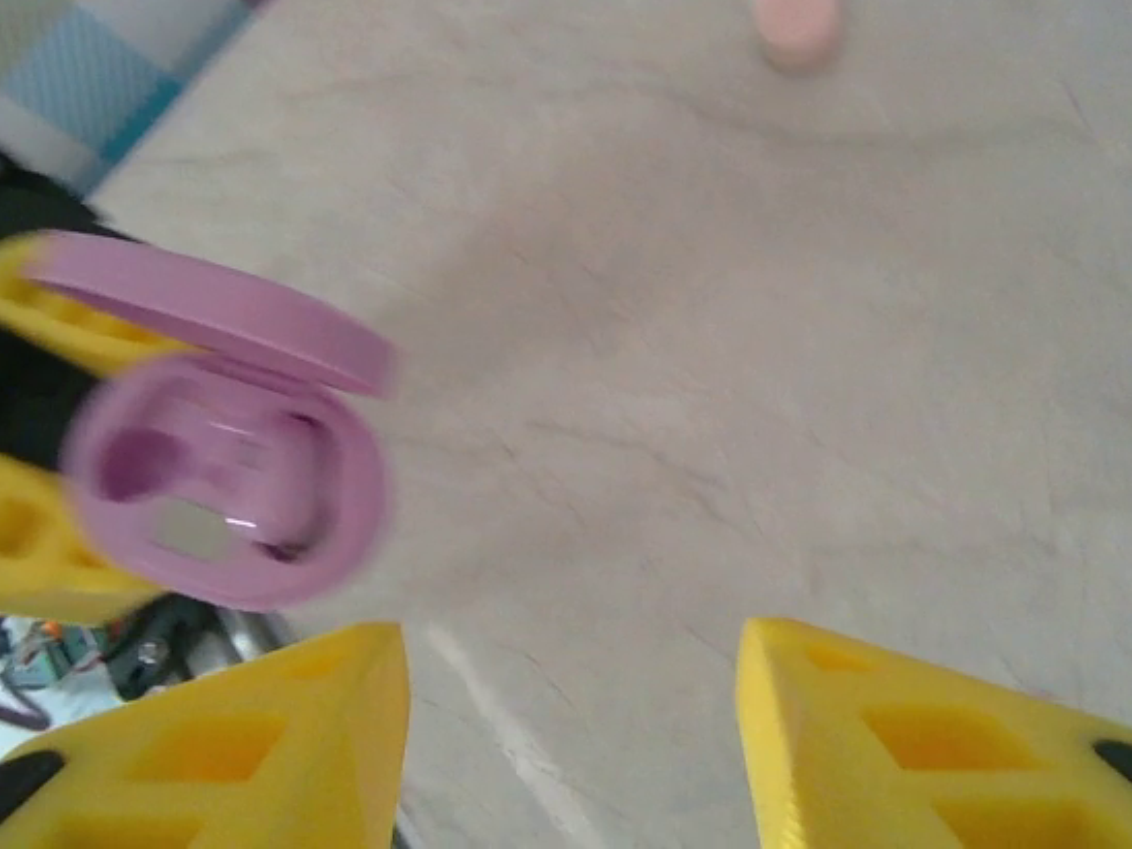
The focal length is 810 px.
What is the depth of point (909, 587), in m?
0.325
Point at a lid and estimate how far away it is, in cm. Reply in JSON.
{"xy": [224, 310], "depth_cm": 11.3}
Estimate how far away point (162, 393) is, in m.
0.148
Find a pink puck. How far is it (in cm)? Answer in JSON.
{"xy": [798, 3], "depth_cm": 41.0}
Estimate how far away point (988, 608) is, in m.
0.312
